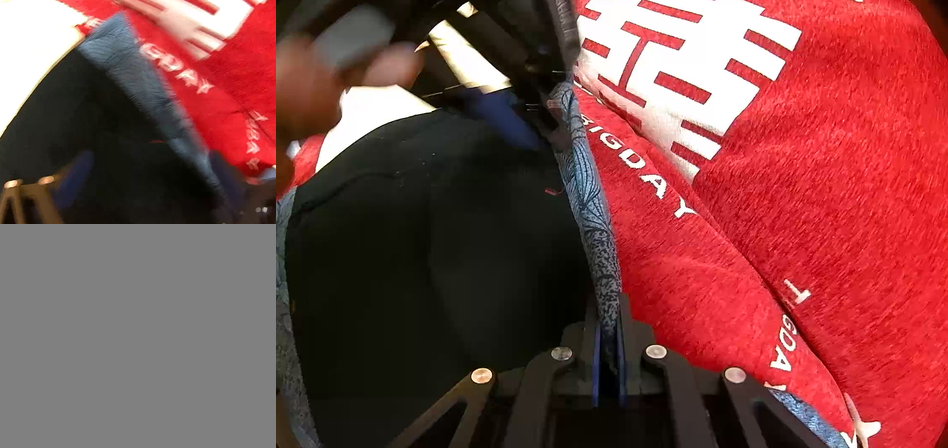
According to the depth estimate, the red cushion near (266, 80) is 185mm from the camera.
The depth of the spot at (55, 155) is 135mm.
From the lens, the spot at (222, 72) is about 246mm away.
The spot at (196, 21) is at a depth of 198mm.
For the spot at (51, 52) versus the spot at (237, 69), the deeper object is the spot at (237, 69).
